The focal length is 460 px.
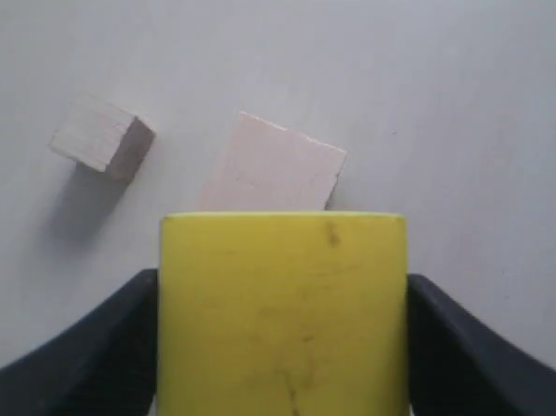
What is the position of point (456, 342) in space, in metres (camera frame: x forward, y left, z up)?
(0.084, -0.032, -0.024)

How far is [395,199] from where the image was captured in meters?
0.37

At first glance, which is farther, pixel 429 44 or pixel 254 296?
pixel 429 44

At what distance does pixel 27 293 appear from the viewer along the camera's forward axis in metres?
0.38

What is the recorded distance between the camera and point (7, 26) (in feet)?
1.34

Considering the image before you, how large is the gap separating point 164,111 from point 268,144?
0.13m

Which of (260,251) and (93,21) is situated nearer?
(260,251)

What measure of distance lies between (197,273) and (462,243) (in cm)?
31.6

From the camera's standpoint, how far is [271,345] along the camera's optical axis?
85mm

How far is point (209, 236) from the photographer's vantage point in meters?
0.09

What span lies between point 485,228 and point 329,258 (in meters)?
0.31

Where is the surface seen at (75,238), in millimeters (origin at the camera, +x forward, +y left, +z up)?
(381, 164, -25)

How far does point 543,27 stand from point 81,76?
395 mm

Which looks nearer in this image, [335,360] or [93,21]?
[335,360]

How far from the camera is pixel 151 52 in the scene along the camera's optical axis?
39.7 cm

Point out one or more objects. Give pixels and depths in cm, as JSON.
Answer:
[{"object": "yellow cube", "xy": [283, 321], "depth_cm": 8.7}]

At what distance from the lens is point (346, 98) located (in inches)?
15.09

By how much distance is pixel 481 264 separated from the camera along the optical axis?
361mm
